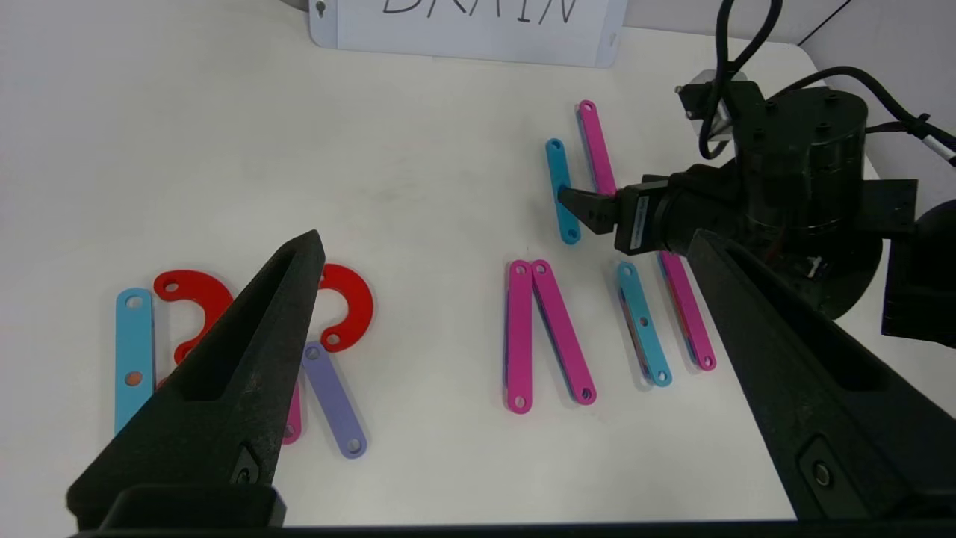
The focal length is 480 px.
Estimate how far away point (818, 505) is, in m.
0.079
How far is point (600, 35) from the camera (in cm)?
55.4
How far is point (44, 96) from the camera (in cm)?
35.8
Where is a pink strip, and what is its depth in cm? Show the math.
Location: (546, 285)
Edges: (536, 261), (588, 404)
Size in pixels = √((588 − 536)² + (404 − 261)²) = 152 px
Actual size ≈ 12.8 cm
Depth = focal length × actual size ÷ size in pixels = 480 × 12.8 ÷ 152 = 40.4 cm
